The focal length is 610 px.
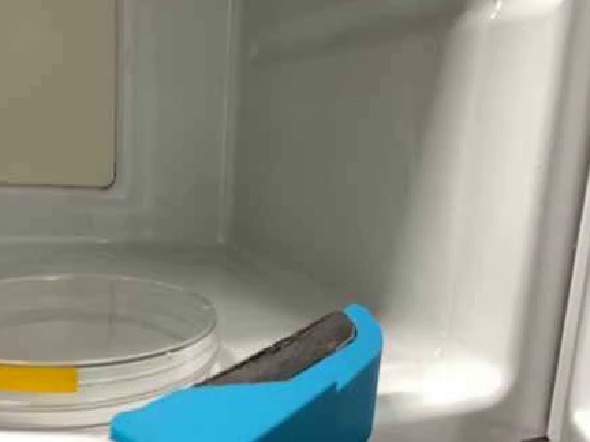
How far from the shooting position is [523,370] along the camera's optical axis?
19.8 centimetres

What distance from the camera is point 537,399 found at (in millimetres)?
199

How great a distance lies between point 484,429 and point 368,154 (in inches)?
5.00

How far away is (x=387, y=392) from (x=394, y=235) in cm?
7.9

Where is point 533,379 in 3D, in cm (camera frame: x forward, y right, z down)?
(19.9, 7.6, 5.1)

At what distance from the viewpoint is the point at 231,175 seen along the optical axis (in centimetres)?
41.2

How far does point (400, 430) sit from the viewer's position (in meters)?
0.182

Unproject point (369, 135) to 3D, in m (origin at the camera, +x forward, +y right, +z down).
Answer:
(0.273, 0.032, -0.037)

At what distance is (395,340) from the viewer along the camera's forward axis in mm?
236

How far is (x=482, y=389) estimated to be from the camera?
197 mm

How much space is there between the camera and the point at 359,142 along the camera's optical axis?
0.281 m

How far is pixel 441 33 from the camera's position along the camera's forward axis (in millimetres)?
230

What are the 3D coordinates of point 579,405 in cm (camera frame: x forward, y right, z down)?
(18.8, 8.6, 5.6)

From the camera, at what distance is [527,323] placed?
0.649 ft
